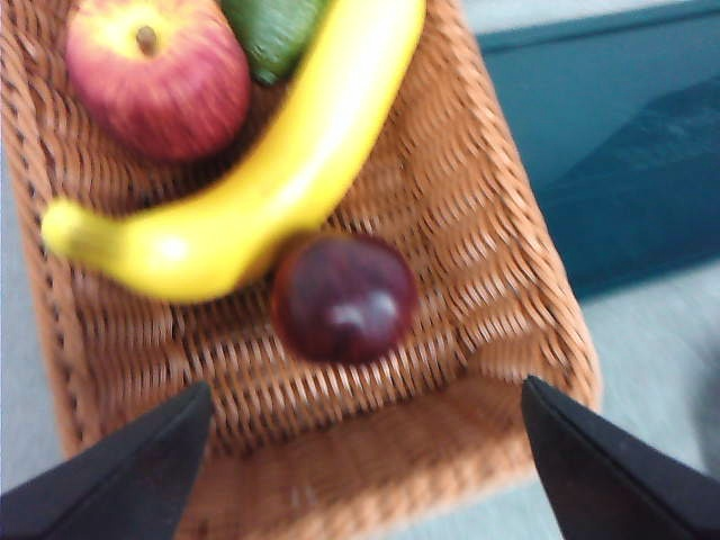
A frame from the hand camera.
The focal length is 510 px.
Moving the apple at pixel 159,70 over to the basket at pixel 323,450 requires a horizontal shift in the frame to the right.
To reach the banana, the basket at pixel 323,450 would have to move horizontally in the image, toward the left.
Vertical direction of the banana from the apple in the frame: down
